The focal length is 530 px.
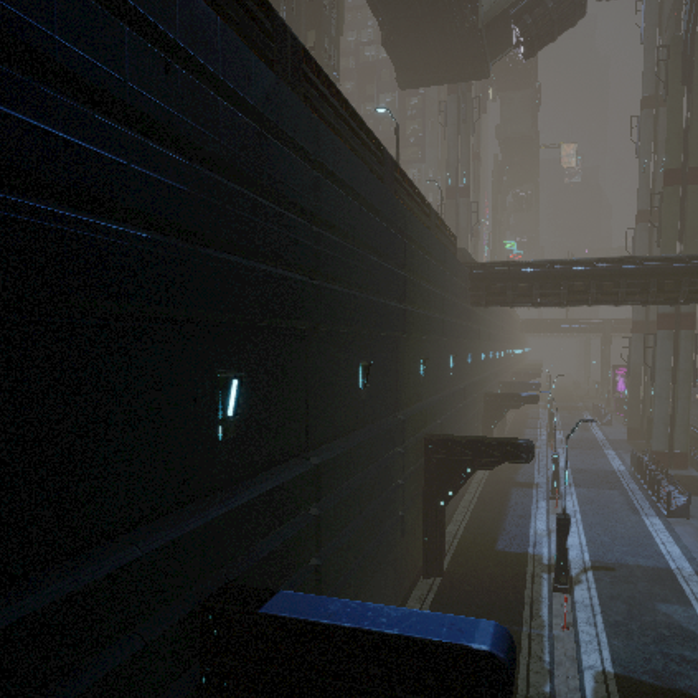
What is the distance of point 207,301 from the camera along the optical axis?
254 inches

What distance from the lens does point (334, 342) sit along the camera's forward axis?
1068 cm

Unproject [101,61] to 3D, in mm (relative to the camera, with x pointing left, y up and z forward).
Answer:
(2155, 2506, 5107)

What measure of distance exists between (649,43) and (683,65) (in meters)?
13.2

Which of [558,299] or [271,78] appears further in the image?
[558,299]

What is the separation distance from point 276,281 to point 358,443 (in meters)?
4.74

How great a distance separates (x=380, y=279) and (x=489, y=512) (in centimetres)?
1616

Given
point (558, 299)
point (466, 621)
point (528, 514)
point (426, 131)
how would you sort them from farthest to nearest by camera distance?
point (426, 131)
point (558, 299)
point (528, 514)
point (466, 621)

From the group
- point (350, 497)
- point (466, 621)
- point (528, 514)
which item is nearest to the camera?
point (466, 621)

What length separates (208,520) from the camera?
252 inches

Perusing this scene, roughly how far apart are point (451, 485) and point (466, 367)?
466 inches

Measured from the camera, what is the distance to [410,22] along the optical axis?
31184 millimetres

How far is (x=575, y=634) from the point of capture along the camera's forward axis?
1363cm

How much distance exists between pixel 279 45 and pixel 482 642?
920cm

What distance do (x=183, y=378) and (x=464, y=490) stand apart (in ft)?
80.7

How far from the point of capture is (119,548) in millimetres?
5337

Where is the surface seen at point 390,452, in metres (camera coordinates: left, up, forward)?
(-1.15, -2.84, 13.96)

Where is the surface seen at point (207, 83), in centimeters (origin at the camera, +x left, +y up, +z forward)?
(166, 314, 678)

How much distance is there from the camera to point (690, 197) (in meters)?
32.1

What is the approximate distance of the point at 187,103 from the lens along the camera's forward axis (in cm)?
621

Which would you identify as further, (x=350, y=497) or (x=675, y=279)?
(x=675, y=279)

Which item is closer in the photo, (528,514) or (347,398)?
(347,398)

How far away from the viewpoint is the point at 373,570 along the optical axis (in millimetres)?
12434
